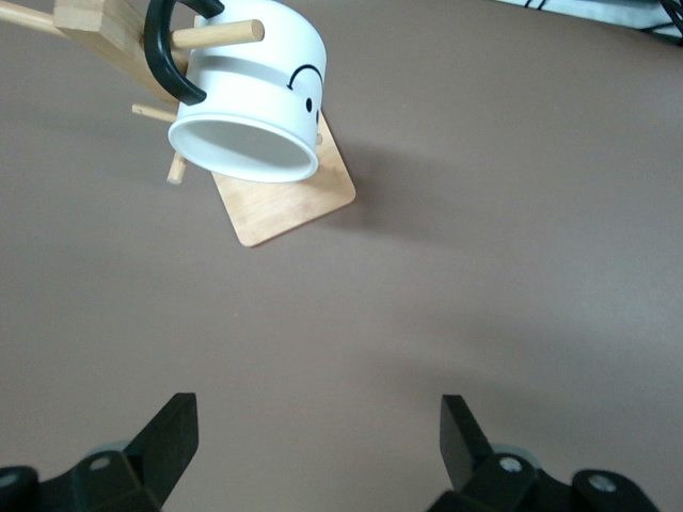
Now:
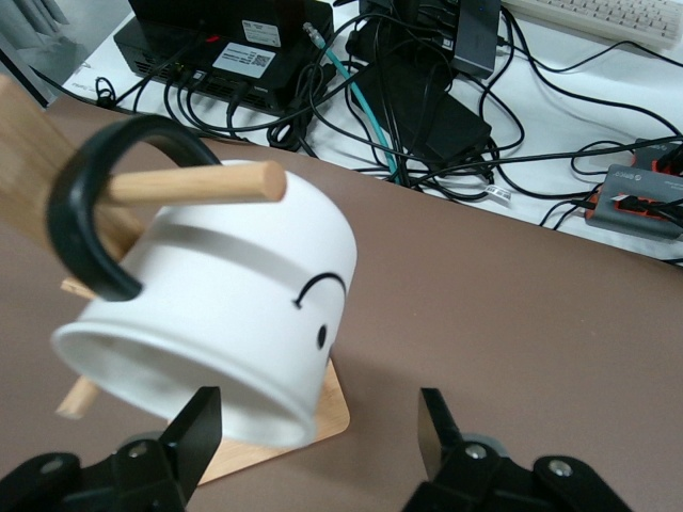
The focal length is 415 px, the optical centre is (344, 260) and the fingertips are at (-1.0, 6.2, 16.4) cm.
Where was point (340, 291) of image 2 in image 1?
[317, 77]
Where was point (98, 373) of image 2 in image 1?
[189, 151]
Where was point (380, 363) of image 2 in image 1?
[376, 147]
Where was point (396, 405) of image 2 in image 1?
[392, 179]
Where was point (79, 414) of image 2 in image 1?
[179, 180]
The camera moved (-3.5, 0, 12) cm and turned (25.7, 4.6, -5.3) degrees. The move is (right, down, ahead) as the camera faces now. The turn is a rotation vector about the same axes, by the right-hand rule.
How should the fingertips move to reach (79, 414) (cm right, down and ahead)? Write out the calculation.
In image 1: (179, 180)
Lens distortion: small
Corrected for the turn = (179, 180) rotated by (-25.7, -4.6, 5.3) degrees = (137, 352)
Disparity in y = 352 − 414 = -62 px
Pixels from centre = 352 − 260 = 92 px
Depth = (focal length × move down − pixels from centre × move ahead) / disparity = (415 × 0 − 92 × 12) / (-62) = (0 − 1104) / (-62) = -1104 / (-62) = 17.8 cm
Right of the camera ≈ -11.6 cm
Down from the camera ≈ 6.6 cm
Offset = (right, down, depth) − fingertips = (-11.6, 6.6, 17.8) − (-1.0, 6.2, 16.4) = (-10.6, 0.4, 1.4) cm
Between the fingers? no
